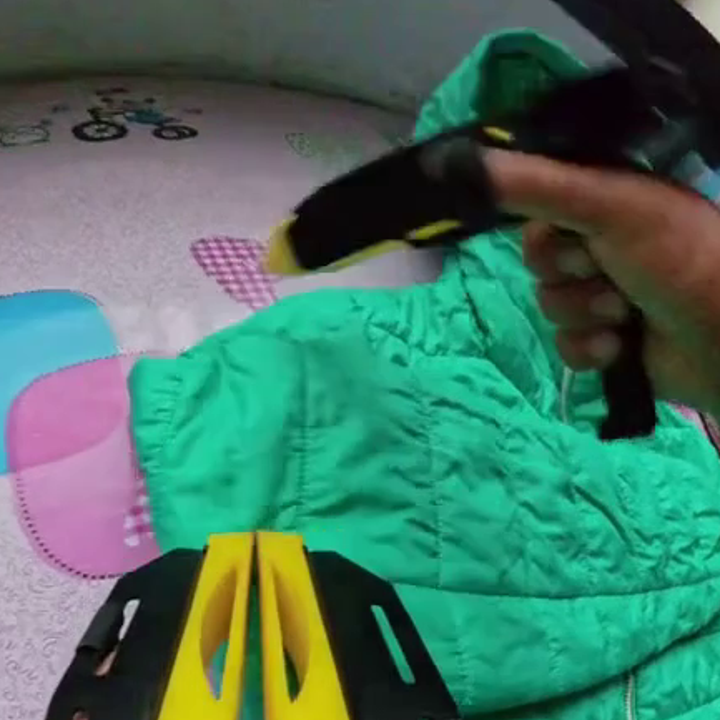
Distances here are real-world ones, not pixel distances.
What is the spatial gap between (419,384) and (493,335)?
0.306 ft

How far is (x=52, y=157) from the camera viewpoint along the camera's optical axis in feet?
1.14

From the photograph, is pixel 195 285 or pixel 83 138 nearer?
pixel 195 285

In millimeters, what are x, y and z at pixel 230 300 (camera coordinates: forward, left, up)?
(298, 80, 41)

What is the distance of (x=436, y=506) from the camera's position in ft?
0.68

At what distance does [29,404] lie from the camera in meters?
0.19

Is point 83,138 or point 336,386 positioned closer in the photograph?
point 336,386

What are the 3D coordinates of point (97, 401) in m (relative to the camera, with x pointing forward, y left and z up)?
(0.211, 0.130, -0.014)

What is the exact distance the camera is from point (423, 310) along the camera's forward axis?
0.33 m

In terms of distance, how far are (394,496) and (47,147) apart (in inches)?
16.37

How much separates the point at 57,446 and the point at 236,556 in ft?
0.46

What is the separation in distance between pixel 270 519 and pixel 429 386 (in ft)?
0.43

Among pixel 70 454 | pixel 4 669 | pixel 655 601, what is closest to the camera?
pixel 4 669

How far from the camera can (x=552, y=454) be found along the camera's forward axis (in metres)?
0.28

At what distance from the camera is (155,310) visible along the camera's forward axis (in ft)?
0.88

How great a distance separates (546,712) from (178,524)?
20.4 cm

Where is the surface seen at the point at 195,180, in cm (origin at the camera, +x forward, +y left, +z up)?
(38.4, 12.7, 16.0)

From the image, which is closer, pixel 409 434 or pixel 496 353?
pixel 409 434

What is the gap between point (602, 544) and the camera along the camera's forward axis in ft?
0.86

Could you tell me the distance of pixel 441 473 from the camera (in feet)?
0.72

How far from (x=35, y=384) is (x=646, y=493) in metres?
0.42

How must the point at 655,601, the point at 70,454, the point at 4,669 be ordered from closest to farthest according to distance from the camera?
the point at 4,669 < the point at 70,454 < the point at 655,601

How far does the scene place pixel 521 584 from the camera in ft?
0.69
